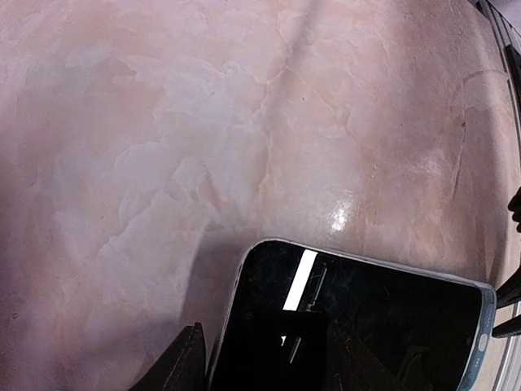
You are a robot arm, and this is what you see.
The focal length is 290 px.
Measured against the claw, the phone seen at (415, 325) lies right.
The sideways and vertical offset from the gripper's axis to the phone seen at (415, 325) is 7.6 cm right and 2.3 cm down.
